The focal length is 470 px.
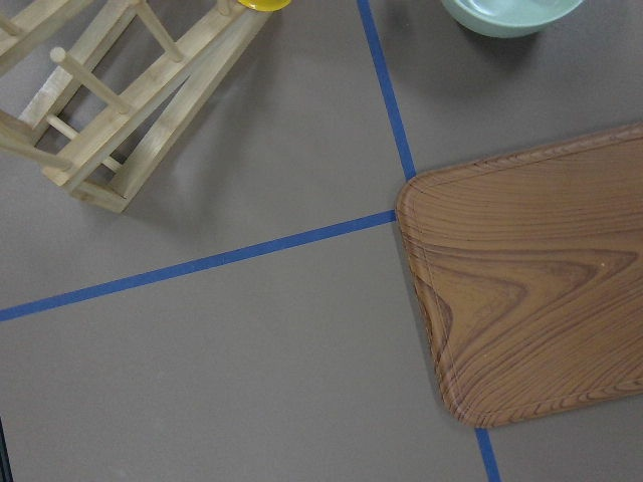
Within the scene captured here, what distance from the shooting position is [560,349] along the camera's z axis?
37.9cm

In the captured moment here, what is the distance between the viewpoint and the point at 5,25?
331 millimetres

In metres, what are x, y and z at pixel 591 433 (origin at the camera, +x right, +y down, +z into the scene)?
(0.221, 0.156, 0.383)

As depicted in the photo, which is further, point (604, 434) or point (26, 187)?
point (26, 187)

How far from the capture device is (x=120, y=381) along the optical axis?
0.403 metres

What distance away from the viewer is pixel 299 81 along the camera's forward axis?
0.417 metres

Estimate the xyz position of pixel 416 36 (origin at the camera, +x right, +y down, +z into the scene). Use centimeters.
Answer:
(8.4, -18.4, 41.6)

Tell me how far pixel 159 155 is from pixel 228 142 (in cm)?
6.0

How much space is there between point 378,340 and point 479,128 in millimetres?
204

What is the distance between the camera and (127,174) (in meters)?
0.401

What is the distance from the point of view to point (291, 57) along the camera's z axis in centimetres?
41.9

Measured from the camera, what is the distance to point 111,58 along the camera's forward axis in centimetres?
42.7

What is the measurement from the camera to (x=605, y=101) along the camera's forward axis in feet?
1.323

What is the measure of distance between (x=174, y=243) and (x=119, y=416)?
6.12 inches

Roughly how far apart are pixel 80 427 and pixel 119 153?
0.241m

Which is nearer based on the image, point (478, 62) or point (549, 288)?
point (549, 288)

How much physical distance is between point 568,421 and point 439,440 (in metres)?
0.107

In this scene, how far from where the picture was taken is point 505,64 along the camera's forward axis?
0.410m

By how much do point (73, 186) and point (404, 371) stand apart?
0.955ft

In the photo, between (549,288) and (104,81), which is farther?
(104,81)

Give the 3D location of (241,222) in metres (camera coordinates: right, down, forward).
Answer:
(-0.070, -0.019, 0.409)
